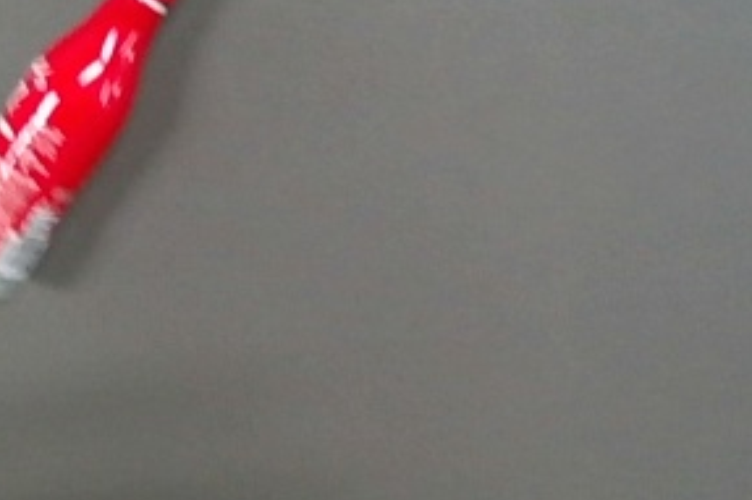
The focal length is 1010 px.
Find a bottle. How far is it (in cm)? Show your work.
Position in the image: (66, 116)
Edge pixels: (14, 92), (105, 149)
Size in the image = √((105 - 14)² + (149 - 92)²) = 107 px
Real size ≈ 5.0 cm
Depth = focal length · real size / size in the image = 1010 · 5.0 / 107 = 47.2 cm
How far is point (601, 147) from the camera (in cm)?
53.1
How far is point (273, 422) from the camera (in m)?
0.562
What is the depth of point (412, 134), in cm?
53.1
